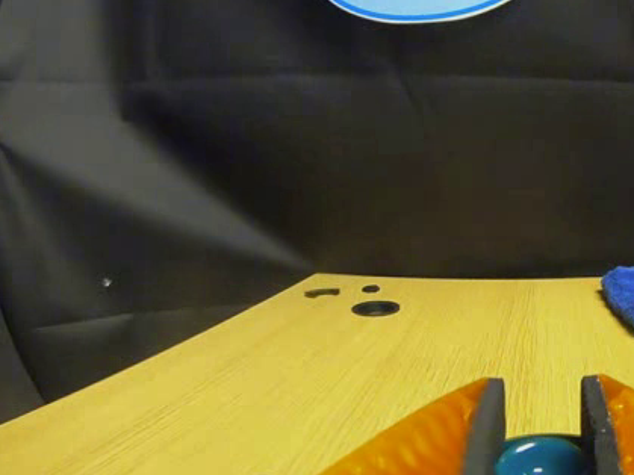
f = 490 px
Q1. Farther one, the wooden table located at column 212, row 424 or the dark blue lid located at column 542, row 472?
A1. the wooden table

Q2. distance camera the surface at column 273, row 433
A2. 0.303 m

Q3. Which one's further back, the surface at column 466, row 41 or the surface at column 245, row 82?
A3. the surface at column 245, row 82

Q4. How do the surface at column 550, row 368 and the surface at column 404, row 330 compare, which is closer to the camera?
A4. the surface at column 550, row 368

